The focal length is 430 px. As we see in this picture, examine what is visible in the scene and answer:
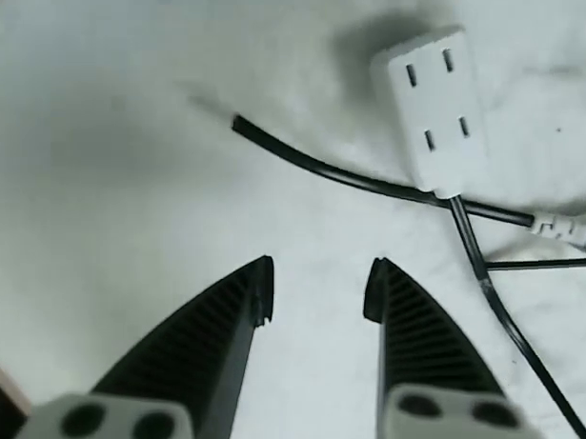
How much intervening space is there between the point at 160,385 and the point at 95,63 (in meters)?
0.114

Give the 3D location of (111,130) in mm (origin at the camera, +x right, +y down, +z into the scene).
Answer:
(-66, -32, 156)

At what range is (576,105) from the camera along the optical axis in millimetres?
164

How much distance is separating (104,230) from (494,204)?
0.504ft

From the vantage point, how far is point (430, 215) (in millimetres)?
175

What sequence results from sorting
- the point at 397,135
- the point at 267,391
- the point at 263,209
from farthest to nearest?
the point at 267,391 → the point at 263,209 → the point at 397,135

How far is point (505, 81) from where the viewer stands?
0.159m

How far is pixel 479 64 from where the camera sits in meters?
0.157

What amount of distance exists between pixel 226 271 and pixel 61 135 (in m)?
0.079

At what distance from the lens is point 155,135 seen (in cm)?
15.7

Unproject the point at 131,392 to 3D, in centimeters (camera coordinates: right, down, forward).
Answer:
(-3.0, 3.2, 8.2)

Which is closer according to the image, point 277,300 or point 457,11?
point 457,11

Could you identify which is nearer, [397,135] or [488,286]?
[397,135]

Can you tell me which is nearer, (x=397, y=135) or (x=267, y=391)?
(x=397, y=135)

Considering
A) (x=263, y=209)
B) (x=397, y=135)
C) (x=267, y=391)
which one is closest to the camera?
(x=397, y=135)

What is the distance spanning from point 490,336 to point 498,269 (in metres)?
0.035

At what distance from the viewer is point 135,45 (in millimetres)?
147

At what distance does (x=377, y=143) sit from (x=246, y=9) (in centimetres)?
6.6

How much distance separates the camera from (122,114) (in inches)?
6.07

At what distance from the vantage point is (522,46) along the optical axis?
0.156 meters

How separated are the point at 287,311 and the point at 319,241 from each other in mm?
34

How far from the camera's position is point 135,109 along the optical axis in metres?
0.154

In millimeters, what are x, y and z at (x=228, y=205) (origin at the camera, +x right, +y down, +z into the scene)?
(-25, -6, 168)
